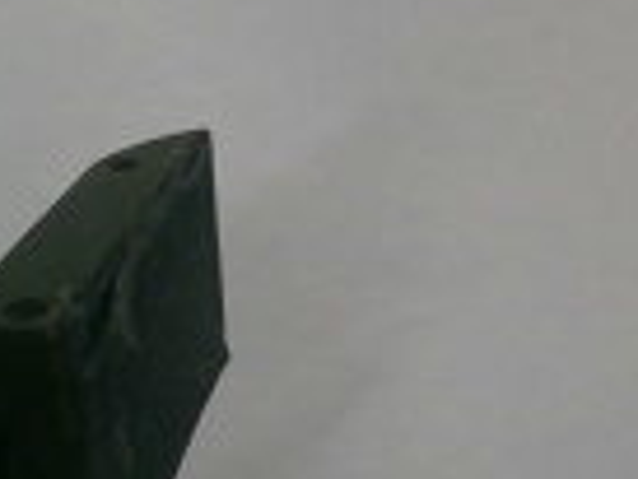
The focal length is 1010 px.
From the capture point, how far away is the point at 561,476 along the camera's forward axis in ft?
0.567

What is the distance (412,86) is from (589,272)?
0.169 feet

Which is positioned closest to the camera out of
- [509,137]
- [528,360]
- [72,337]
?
[72,337]

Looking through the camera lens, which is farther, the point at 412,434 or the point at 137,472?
the point at 412,434

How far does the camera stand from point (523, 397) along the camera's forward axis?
0.583 ft

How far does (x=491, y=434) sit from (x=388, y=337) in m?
0.024

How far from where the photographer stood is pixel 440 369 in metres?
0.176

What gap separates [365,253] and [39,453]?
0.372 feet

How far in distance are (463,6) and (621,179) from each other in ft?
0.167

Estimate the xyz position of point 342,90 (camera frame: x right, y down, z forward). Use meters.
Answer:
(0.005, -0.029, 0.198)

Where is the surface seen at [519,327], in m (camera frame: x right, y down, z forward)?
(0.037, 0.016, 0.184)

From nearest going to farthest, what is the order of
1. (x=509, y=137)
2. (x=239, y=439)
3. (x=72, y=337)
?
(x=72, y=337)
(x=239, y=439)
(x=509, y=137)

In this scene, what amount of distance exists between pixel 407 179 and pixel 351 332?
1.36 inches

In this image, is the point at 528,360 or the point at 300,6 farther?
the point at 300,6

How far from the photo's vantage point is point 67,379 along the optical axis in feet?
0.234

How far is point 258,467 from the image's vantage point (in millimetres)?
160

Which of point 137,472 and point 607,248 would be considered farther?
point 607,248

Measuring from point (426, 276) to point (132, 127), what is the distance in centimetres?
5.8

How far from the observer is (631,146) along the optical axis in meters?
0.212

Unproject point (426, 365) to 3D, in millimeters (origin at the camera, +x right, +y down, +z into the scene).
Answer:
(19, 22, 176)

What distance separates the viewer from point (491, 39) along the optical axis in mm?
215

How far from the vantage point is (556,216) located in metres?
0.198

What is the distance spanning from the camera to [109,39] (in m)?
0.189
